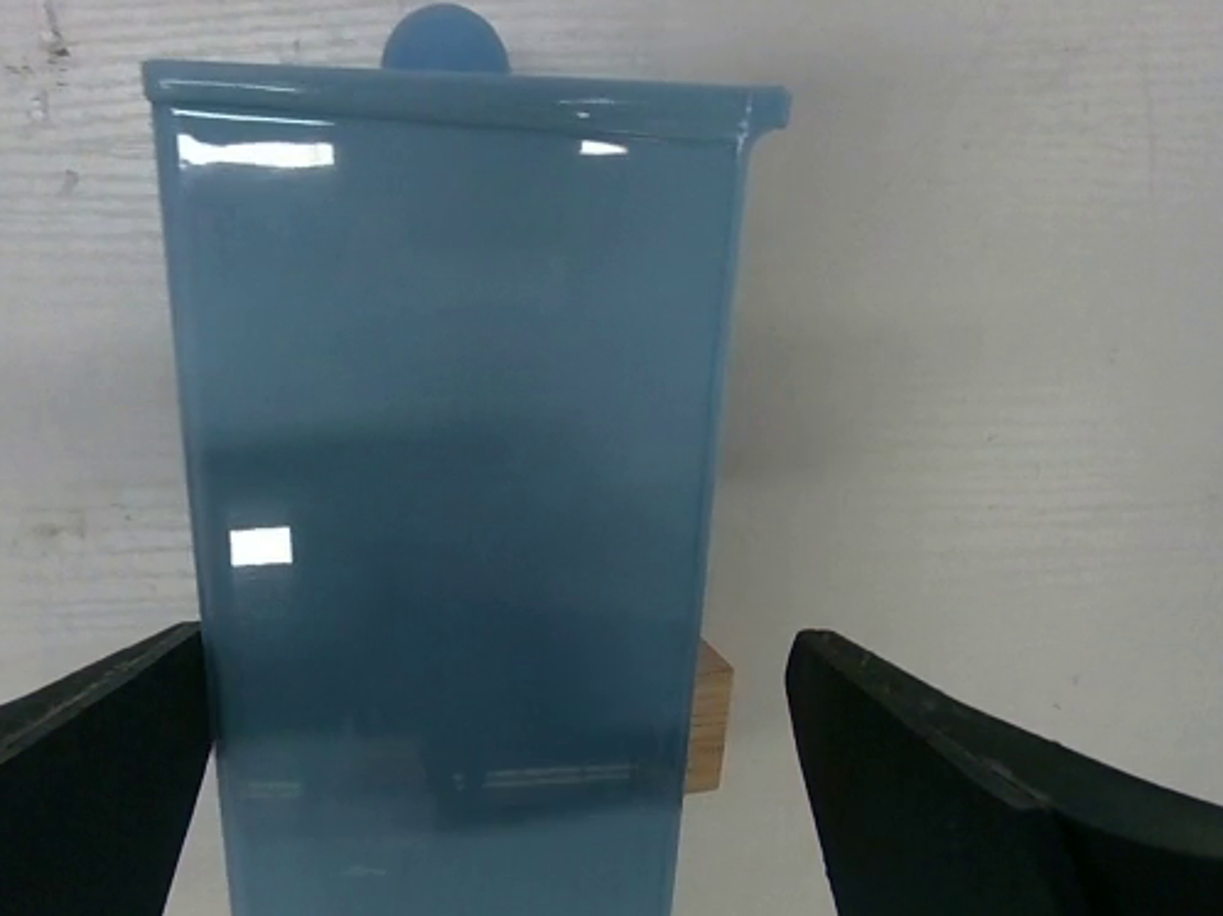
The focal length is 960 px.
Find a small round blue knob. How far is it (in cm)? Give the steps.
Position in the image: (448, 38)
Endpoints: (390, 35), (500, 39)
Span in the image = √((500 - 390)² + (39 - 35)²) = 110 px
True span ≈ 2.0 cm
Depth = focal length × true span / span in the image = 960 × 2.0 / 110 = 17.5 cm
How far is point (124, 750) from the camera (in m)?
0.12
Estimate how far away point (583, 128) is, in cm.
11.8
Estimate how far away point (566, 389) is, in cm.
13.0
